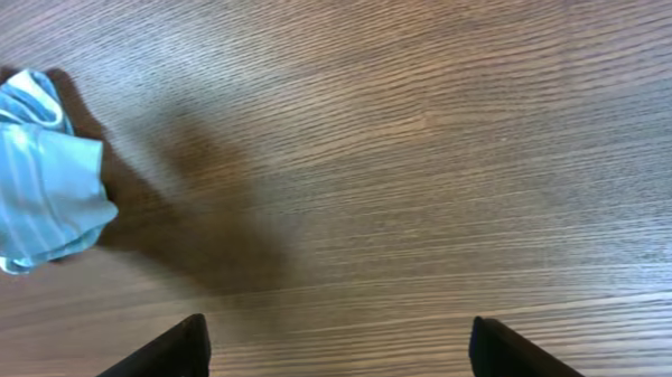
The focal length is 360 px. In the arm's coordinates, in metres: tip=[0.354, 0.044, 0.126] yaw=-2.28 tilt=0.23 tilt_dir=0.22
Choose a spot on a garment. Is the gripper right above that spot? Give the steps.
Garment: at (54, 210)
Spot straight below the gripper: (390, 194)
Error right in the picture: about -0.222 m
Error up in the picture: about -0.016 m
Picture right, in the arm's axes = (cos(yaw), sin(yaw)) = (cos(-2.28), sin(-2.28)) = (-0.651, -0.759)
Picture up, in the arm's axes = (-sin(yaw), cos(yaw)) = (0.759, -0.651)
Move = error right * picture right + error up * picture up = -0.222 * (-0.651, -0.759) + (-0.016) * (0.759, -0.651) = (0.132, 0.179) m
Goal = tip + move = (0.354, 0.044) + (0.132, 0.179) = (0.486, 0.223) m
Distance to move = sqrt(0.132^2 + 0.179^2) = 0.222 m
Lined up (within 0.02 m)? 0.222 >= 0.02, so no
